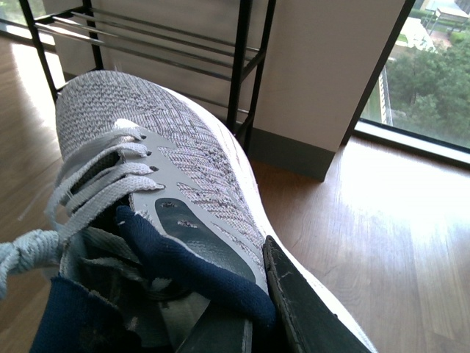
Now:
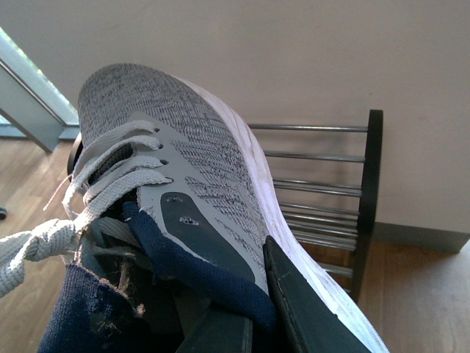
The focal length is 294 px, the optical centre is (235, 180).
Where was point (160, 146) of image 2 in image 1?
moved
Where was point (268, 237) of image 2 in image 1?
on the gripper
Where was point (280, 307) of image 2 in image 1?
on the gripper
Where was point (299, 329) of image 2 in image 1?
on the gripper
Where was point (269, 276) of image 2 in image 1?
on the gripper
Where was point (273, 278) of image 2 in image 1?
on the gripper
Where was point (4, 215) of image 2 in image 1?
out of view
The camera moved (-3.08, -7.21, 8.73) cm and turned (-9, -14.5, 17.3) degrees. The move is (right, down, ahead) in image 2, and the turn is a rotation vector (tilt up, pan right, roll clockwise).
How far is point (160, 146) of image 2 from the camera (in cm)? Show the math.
Match in image 1: it moved, so can't triangulate
Estimated depth ≈ 12.9 cm
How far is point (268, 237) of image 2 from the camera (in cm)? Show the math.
Match in image 1: it moves with the camera, so can't triangulate
Estimated depth ≈ 9.0 cm
